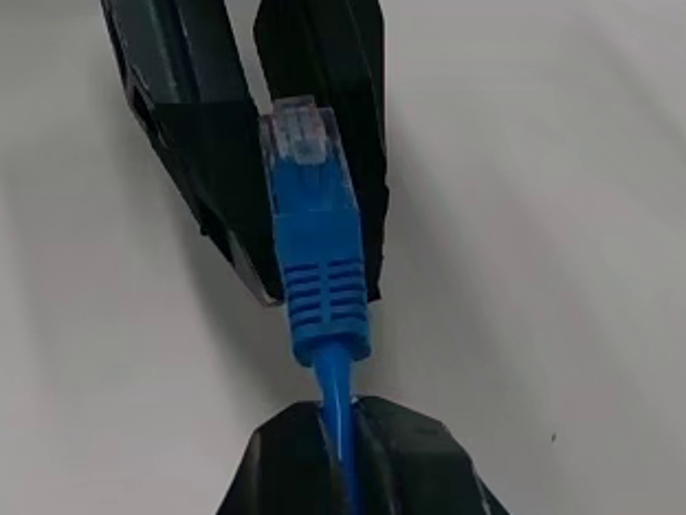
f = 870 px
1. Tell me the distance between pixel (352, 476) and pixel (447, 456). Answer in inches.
about 0.4 in
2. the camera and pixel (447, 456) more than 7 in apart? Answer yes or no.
no
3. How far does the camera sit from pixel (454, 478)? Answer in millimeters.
about 75 mm
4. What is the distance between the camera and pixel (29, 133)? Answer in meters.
about 0.212 m
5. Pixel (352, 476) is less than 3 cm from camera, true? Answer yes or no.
no
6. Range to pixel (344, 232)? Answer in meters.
about 0.115 m
